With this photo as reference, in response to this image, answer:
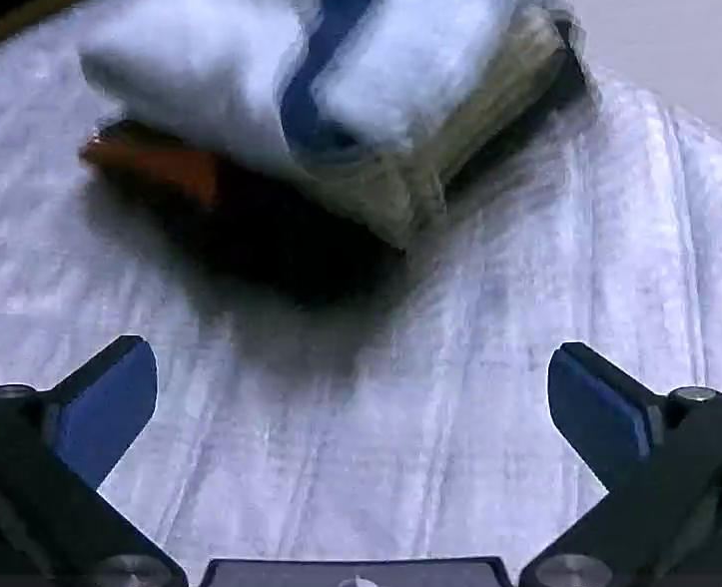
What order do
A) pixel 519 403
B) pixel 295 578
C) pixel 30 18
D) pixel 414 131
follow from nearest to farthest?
1. pixel 295 578
2. pixel 414 131
3. pixel 519 403
4. pixel 30 18

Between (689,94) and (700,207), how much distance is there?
772 mm

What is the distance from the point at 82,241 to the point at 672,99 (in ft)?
2.94

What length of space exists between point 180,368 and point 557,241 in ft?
0.62

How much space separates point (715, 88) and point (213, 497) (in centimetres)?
101.1

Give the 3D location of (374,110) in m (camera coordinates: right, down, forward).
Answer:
(0.005, -0.064, 0.258)

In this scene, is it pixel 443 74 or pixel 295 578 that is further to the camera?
pixel 443 74

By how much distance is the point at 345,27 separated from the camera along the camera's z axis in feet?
0.94

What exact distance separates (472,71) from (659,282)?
5.46 inches

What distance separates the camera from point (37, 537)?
0.07 m

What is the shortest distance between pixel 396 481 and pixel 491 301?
0.318 ft

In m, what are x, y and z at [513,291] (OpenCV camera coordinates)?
(0.070, 0.000, 0.343)

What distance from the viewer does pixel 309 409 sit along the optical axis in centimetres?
31.8

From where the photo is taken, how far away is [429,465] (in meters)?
0.29

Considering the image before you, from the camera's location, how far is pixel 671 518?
68 mm

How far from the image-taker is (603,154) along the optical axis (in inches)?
15.37

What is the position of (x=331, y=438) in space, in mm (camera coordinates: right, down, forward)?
(-12, 60, 307)

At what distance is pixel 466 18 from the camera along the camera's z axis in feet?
0.92

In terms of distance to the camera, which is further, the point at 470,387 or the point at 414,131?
the point at 470,387

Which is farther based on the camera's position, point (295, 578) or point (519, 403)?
point (519, 403)

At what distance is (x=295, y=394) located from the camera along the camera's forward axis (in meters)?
0.32

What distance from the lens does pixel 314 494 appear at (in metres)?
0.29

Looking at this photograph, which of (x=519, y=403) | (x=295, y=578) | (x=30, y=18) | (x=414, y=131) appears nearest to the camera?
(x=295, y=578)
